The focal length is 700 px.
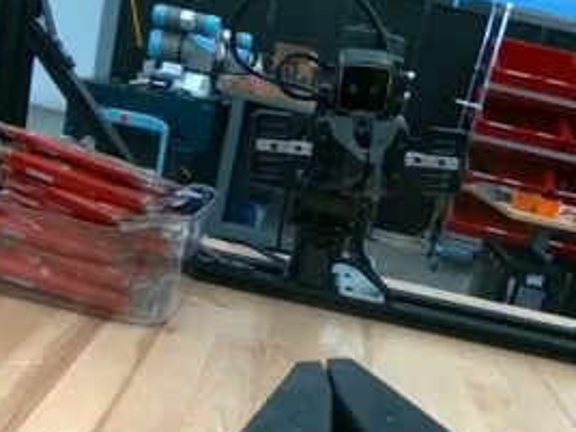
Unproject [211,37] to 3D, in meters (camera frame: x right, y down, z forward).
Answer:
(-0.289, -0.659, 2.629)

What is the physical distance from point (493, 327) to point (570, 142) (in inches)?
126.41

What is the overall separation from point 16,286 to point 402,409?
22.66 inches

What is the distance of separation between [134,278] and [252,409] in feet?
0.57

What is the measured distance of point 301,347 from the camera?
2.068 ft

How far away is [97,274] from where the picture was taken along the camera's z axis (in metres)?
0.60

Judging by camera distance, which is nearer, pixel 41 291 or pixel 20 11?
pixel 41 291

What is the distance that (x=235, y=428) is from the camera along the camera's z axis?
1.525 feet

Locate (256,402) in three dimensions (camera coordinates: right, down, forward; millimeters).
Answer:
(-24, 139, 506)

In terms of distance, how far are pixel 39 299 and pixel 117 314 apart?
0.07m

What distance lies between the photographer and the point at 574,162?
142.57 inches

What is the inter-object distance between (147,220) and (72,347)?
0.427ft

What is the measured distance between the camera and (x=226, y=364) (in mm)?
560

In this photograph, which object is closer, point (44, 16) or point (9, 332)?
point (9, 332)

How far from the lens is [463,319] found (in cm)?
76.5

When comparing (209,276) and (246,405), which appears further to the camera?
(209,276)

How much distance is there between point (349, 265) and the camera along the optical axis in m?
0.80

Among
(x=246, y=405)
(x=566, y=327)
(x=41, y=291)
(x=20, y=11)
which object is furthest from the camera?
(x=566, y=327)

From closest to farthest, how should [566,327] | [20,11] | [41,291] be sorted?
[41,291]
[20,11]
[566,327]

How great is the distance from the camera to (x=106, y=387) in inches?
18.91

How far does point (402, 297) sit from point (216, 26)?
6.696 ft

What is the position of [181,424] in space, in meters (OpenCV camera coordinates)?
(-0.072, 0.141, 0.455)

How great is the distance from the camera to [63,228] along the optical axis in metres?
0.60
